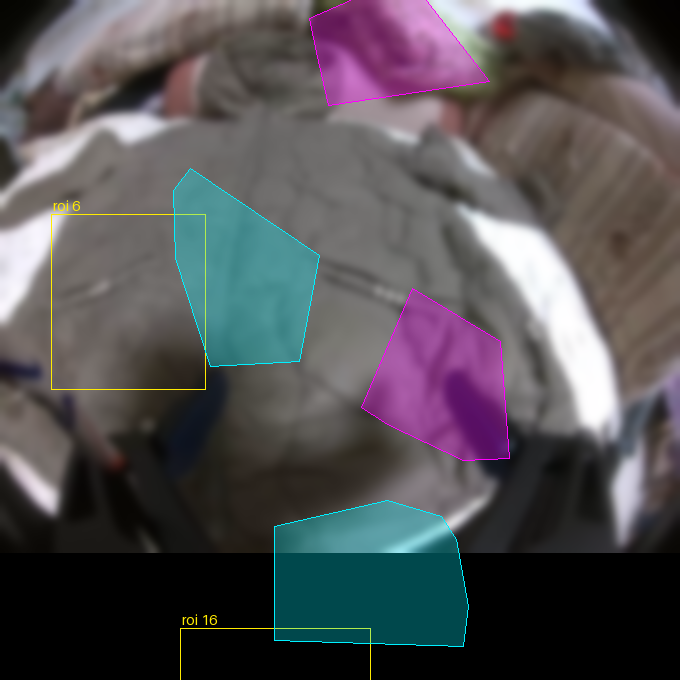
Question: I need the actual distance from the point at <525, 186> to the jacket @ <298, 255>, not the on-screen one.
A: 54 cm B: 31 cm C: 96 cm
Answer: A

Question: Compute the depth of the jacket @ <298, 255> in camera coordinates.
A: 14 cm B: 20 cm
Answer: B

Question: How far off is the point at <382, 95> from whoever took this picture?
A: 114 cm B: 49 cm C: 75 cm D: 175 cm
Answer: B

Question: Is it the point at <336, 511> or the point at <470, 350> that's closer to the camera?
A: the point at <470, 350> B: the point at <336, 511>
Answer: B

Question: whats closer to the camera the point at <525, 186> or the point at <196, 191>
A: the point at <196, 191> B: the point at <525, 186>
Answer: A

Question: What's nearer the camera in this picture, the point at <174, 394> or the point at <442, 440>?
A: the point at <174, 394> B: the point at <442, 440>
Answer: A

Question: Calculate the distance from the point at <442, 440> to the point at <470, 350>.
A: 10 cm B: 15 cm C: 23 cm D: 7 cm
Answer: D

